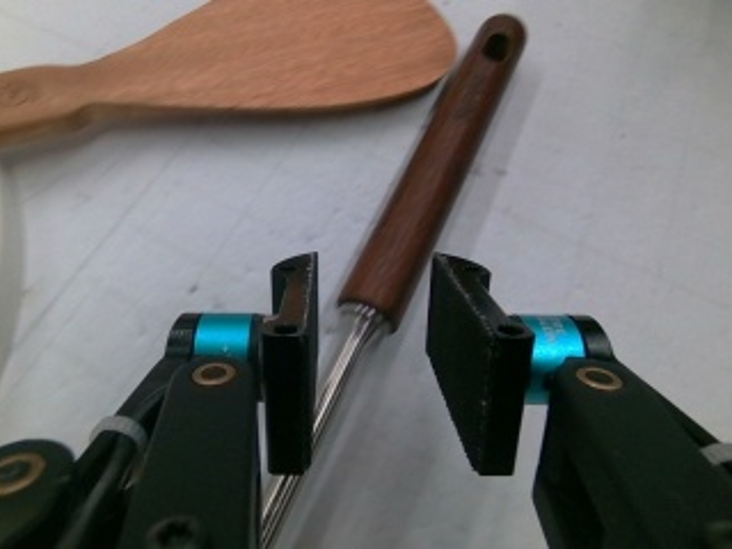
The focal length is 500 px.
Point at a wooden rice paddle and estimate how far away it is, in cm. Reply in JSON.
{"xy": [255, 56], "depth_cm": 16.4}
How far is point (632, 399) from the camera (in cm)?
6.4
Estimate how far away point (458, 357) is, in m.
0.09
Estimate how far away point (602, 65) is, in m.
0.19
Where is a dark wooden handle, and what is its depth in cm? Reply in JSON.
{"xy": [383, 280], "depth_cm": 11.6}
